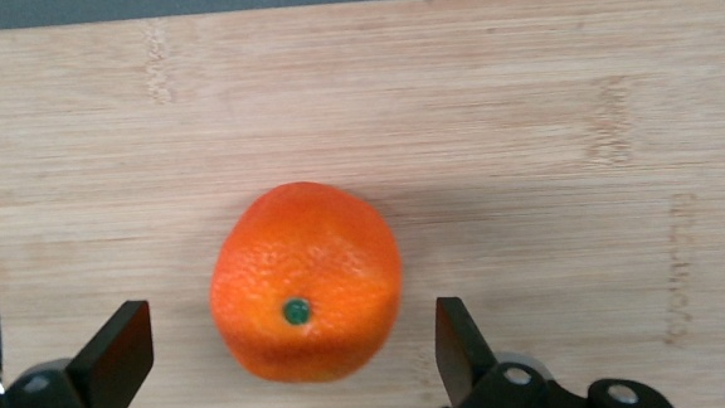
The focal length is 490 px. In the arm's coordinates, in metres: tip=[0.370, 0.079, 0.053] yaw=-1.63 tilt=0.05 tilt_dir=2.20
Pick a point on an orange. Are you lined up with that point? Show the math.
Orange: pixel (306, 282)
Where the gripper would land: (295, 330)
Error right in the image ≈ 0.004 m
Error up in the image ≈ 0.019 m
Image right, in the arm's axes = (cos(yaw), sin(yaw)) = (cos(-1.63), sin(-1.63)) = (-0.059, -0.998)
Image up, in the arm's axes = (-sin(yaw), cos(yaw)) = (0.998, -0.059)
Move = error right × image right + error up × image up = 0.004 × (-0.059, -0.998) + 0.019 × (0.998, -0.059) = (0.019, -0.005) m
Target = tip + move = (0.370, 0.079) + (0.019, -0.005) = (0.389, 0.074) m
Length of the move = √(0.019² + (-0.005)²) = 0.01965 m
Lined up (within 0.02 m)? 0.01965 < 0.02, so yes
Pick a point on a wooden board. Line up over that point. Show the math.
Wooden board: pixel (524, 117)
Where the gripper would land: (295, 330)
Error right in the image ≈ 0.089 m
Error up in the image ≈ 0.068 m
Image right, in the arm's axes = (cos(yaw), sin(yaw)) = (cos(-1.63), sin(-1.63)) = (-0.059, -0.998)
Image up, in the arm's axes = (-sin(yaw), cos(yaw)) = (0.998, -0.059)
Move = error right × image right + error up × image up = 0.089 × (-0.059, -0.998) + 0.068 × (0.998, -0.059) = (0.063, -0.093) m
Target = tip + move = (0.370, 0.079) + (0.063, -0.093) = (0.433, -0.014) m
Length of the move = √(0.063² + (-0.093)²) = 0.112 m
Lined up already (within 0.02 m)? 0.112 ≥ 0.02, so no
